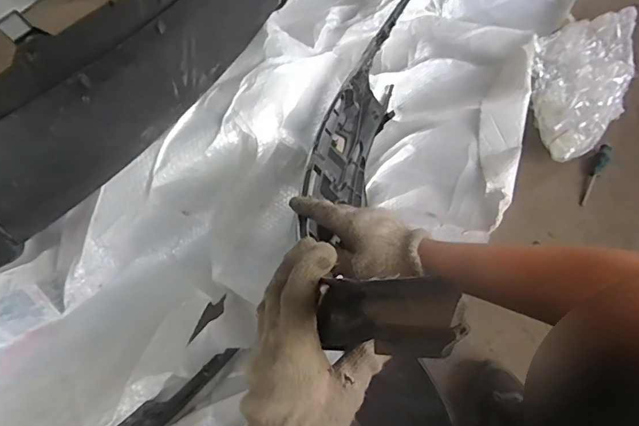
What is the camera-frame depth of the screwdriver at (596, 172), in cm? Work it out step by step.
Edges: (611, 146), (578, 203)
Physical size across the view ≈ 15.7 cm
Size in the image = √((611 - 578)² + (203 - 146)²) = 66 px
Focal length ≈ 450 px
Distance from the camera = focal length × physical size / size in the image = 450 × 15.7 / 66 = 107.0 cm
